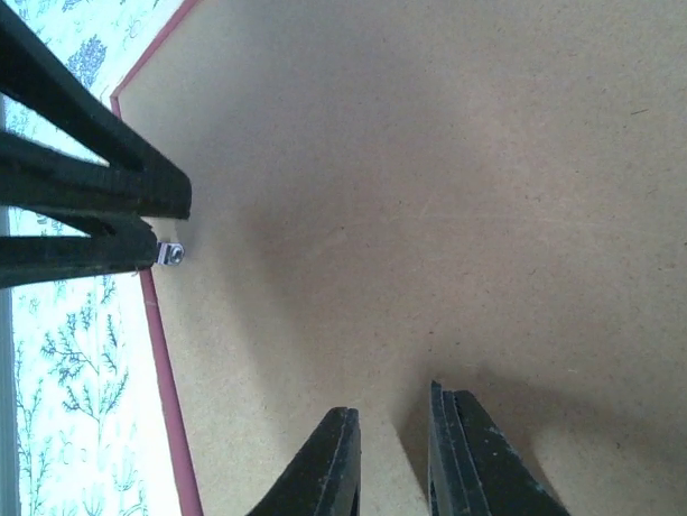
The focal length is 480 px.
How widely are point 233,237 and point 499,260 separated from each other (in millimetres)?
92

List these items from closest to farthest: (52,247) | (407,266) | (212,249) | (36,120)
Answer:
1. (407,266)
2. (52,247)
3. (212,249)
4. (36,120)

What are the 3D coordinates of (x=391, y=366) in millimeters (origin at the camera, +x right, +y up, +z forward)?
(11, -25, 112)

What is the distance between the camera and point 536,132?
0.102 m

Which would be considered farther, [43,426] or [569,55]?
[43,426]

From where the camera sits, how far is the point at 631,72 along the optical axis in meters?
0.092

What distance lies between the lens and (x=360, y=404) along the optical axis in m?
0.116

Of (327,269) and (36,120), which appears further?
(36,120)

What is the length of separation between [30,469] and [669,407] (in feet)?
0.873

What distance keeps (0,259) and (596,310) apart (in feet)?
0.454

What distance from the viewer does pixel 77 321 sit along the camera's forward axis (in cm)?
23.8

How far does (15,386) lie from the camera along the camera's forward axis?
266 mm

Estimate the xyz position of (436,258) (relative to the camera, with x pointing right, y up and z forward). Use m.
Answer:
(0.022, 0.000, 0.111)

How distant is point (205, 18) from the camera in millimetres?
201

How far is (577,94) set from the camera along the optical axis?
98mm

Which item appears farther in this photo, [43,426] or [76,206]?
[43,426]

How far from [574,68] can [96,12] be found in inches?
12.40

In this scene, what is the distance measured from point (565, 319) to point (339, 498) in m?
0.056

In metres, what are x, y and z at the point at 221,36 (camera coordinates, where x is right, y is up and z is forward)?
(-0.047, 0.086, 0.191)

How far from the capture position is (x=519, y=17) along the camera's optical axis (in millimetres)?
110

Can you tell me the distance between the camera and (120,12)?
28.9 centimetres

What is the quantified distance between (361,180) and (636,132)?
0.067 meters

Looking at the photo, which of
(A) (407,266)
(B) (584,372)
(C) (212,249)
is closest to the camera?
(B) (584,372)
